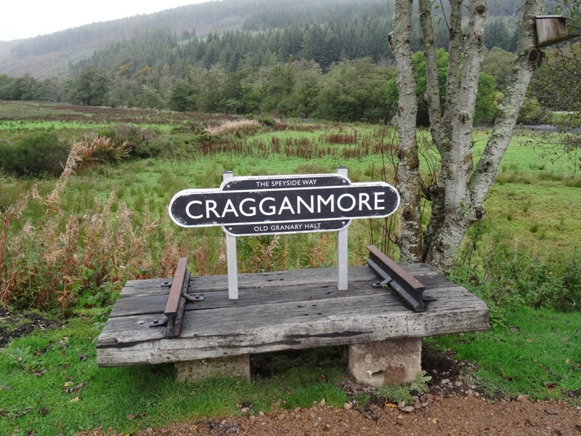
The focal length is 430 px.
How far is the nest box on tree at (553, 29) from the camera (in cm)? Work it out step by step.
Endpoints: (535, 30), (567, 30)
Actual span: about 24.0 cm
Apparent span = 567 - 535 = 32 px
Distance = focal length * actual span / apparent span = 430 * 24.0 / 32 = 322.5 cm
